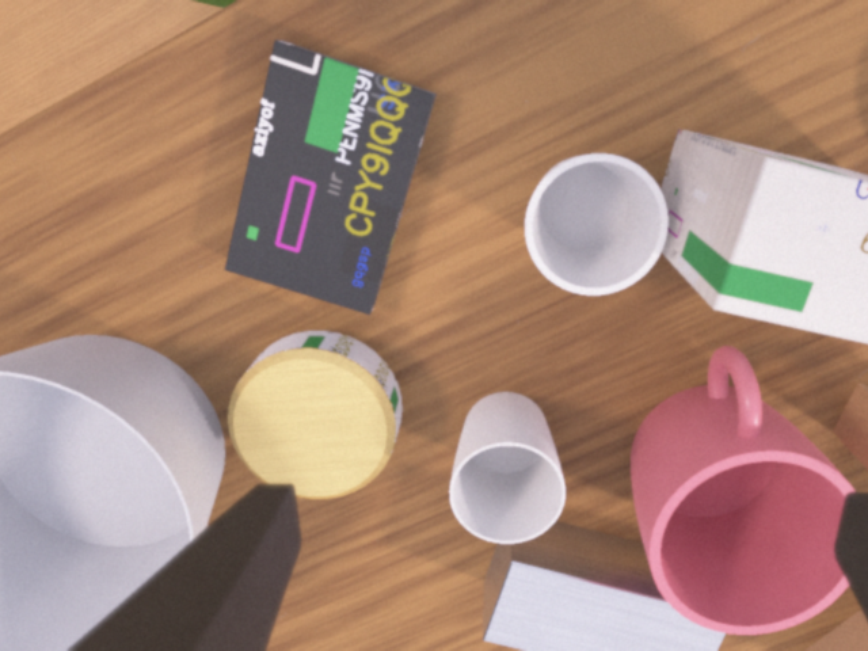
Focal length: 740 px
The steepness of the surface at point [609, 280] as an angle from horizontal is 82 deg.
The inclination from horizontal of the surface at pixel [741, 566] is 86 deg.
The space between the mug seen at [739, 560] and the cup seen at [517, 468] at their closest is 39 millimeters.
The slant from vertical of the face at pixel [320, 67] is 90 deg.
